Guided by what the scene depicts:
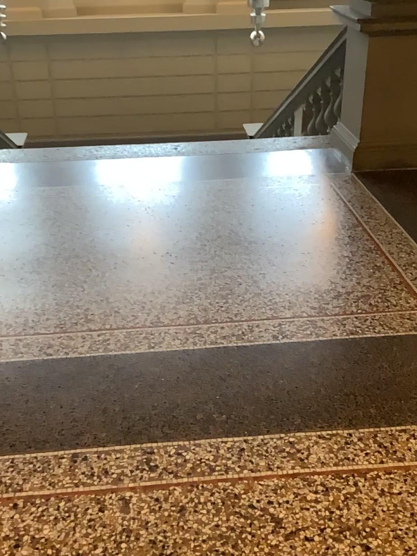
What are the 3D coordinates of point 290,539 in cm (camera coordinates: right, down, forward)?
(22, 69, 188)

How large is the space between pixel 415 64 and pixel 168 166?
1.67 metres

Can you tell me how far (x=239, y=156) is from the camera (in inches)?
198

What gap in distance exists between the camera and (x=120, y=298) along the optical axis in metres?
3.11

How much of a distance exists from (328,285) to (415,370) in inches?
28.1

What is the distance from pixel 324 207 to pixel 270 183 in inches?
20.3

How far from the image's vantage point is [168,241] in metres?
3.68

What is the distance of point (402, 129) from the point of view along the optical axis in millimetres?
4560

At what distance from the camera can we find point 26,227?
3851 millimetres

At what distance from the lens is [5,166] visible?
4812mm

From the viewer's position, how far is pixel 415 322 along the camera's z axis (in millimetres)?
2885

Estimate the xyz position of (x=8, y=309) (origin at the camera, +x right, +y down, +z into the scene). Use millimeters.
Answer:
(-846, 133, 3048)

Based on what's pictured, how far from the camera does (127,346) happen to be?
276 centimetres

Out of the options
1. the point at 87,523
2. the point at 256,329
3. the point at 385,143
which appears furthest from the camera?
the point at 385,143

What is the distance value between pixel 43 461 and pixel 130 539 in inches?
16.8

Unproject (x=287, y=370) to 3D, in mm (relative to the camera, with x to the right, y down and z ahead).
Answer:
(284, 333, 2597)

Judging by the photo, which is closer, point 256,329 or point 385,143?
point 256,329

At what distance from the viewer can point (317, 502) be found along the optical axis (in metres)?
2.01

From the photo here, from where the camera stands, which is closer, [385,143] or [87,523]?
[87,523]

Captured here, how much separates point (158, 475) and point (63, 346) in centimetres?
83

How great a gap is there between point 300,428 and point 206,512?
475 millimetres

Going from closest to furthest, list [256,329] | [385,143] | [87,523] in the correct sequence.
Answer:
[87,523]
[256,329]
[385,143]
